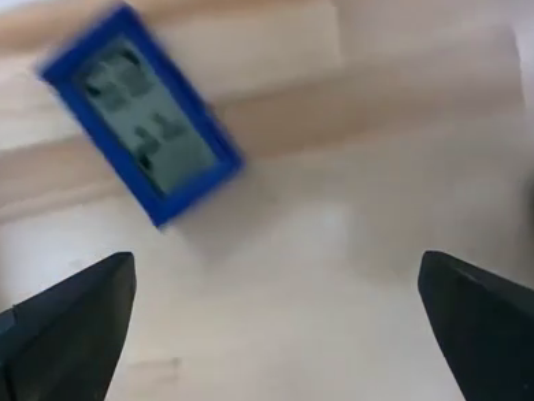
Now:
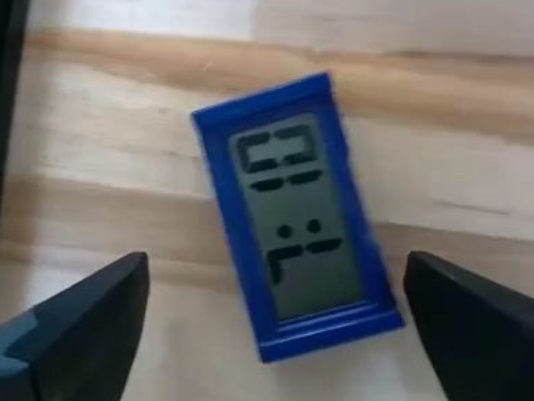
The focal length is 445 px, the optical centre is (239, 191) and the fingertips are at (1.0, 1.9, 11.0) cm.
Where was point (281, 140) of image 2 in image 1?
[112, 65]
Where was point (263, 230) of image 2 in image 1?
[126, 138]
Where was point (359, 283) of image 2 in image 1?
[208, 152]
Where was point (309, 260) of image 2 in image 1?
[167, 148]
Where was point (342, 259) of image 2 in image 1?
[191, 138]
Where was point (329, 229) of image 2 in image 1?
[173, 120]
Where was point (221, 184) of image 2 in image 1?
[83, 116]
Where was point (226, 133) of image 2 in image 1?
[70, 75]
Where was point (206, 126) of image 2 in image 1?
[53, 76]
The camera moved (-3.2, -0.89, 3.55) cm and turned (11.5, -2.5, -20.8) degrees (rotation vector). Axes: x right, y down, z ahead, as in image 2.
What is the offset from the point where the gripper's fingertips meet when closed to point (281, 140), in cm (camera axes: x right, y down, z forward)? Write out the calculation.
Match in image 1: (112, 65)
Lens distortion: small
With the camera's turn undone = (112, 65) rotated by (-11.5, 2.5, 20.8) degrees = (172, 125)
Parallax in x = 172 − 281 = -109 px
Pixels from centre = 172 − 239 = -67 px
Depth = (focal length × move right − pixels from centre × move ahead) / parallax = (445 × (-3.2) − (-67) × 3.55) / (-109) = (-1424 − (-237.85)) / (-109) = -1186.15 / (-109) = 10.9 cm
Right of the camera = (x − centre x) × depth / focal length = (281 − 239) × 10.9 / 445 = 1.0 cm
Down from the camera = (y − centre y) × depth / focal length = (140 − 191) × 10.9 / 445 = -1.2 cm
From the fingertips = (right, down, depth) − fingertips = (1.0, -1.2, 10.9) − (1.0, 1.9, 11.0) = (0.0, -3.1, -0.1) cm
Would the fingertips close on that exact spot? no
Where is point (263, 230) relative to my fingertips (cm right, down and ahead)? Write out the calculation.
Match in image 1: (126, 138)
Lens distortion: small
With the camera's turn undone = (126, 138) rotated by (-11.5, 2.5, 20.8) degrees = (157, 193)
Parallax in x = 157 − 263 = -106 px
Pixels from centre = 157 − 239 = -82 px
Depth = (focal length × move right − pixels from centre × move ahead) / parallax = (445 × (-3.2) − (-82) × 3.55) / (-106) = (-1424 − (-291.1)) / (-106) = -1132.9 / (-106) = 10.7 cm
Right of the camera = (x − centre x) × depth / focal length = (263 − 239) × 10.7 / 445 = 0.6 cm
Down from the camera = (y − centre y) × depth / focal length = (230 − 191) × 10.7 / 445 = 0.9 cm
From the fingertips = (right, down, depth) − fingertips = (0.6, 0.9, 10.7) − (1.0, 1.9, 11.0) = (-0.4, -1.0, -0.3) cm
Would the fingertips close on that exact spot? yes
